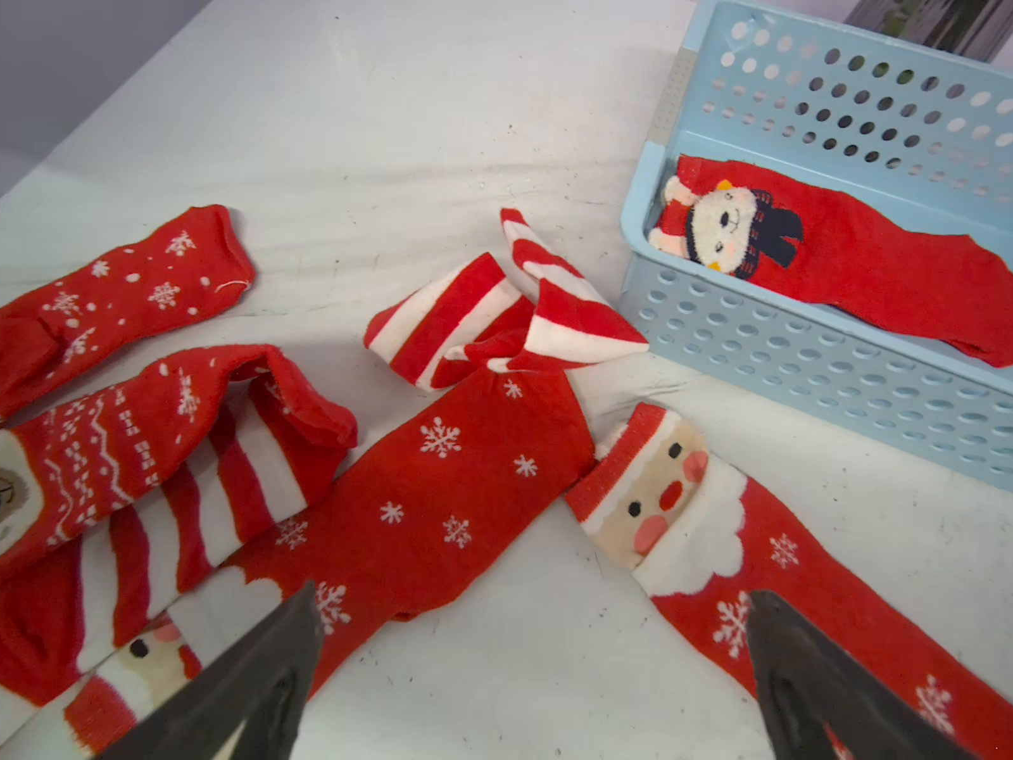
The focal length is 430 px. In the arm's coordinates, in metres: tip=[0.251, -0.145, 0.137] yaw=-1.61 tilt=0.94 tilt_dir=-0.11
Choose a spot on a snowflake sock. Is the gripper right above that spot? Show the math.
Snowflake sock: at (125, 289)
Where the gripper would land: (515, 610)
Error right in the picture ≈ -0.226 m
Error up in the picture ≈ 0.151 m
Picture right, in the arm's axes = (cos(yaw), sin(yaw)) = (cos(-1.61), sin(-1.61)) = (-0.039, -0.999)
Picture up, in the arm's axes = (-sin(yaw), cos(yaw)) = (0.999, -0.039)
Move = error right · picture right + error up · picture up = -0.226 · (-0.039, -0.999) + 0.151 · (0.999, -0.039) = (0.160, 0.220) m
Target = tip + move = (0.251, -0.145) + (0.160, 0.220) = (0.411, 0.075) m
Length of the move = √(0.160² + 0.220²) = 0.272 m
Lined up (within 0.02 m)? 0.272 ≥ 0.02, so no
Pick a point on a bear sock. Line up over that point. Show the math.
Bear sock: at (75, 443)
Where the gripper would land: (515, 610)
Error right in the picture ≈ -0.206 m
Error up in the picture ≈ 0.064 m
Picture right, in the arm's axes = (cos(yaw), sin(yaw)) = (cos(-1.61), sin(-1.61)) = (-0.039, -0.999)
Picture up, in the arm's axes = (-sin(yaw), cos(yaw)) = (0.999, -0.039)
Move = error right · picture right + error up · picture up = -0.206 · (-0.039, -0.999) + 0.064 · (0.999, -0.039) = (0.072, 0.203) m
Target = tip + move = (0.251, -0.145) + (0.072, 0.203) = (0.323, 0.058) m
Length of the move = √(0.072² + 0.203²) = 0.215 m
Already lined up (within 0.02 m)? 0.215 ≥ 0.02, so no
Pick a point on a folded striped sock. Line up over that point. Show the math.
Folded striped sock: at (507, 316)
Where the gripper would land: (515, 610)
Error right in the picture ≈ -0.009 m
Error up in the picture ≈ 0.139 m
Picture right, in the arm's axes = (cos(yaw), sin(yaw)) = (cos(-1.61), sin(-1.61)) = (-0.039, -0.999)
Picture up, in the arm's axes = (-sin(yaw), cos(yaw)) = (0.999, -0.039)
Move = error right · picture right + error up · picture up = -0.009 · (-0.039, -0.999) + 0.139 · (0.999, -0.039) = (0.139, 0.004) m
Target = tip + move = (0.251, -0.145) + (0.139, 0.004) = (0.390, -0.141) m
Length of the move = √(0.139² + 0.004²) = 0.139 m
Already lined up (within 0.02 m)? 0.139 ≥ 0.02, so no
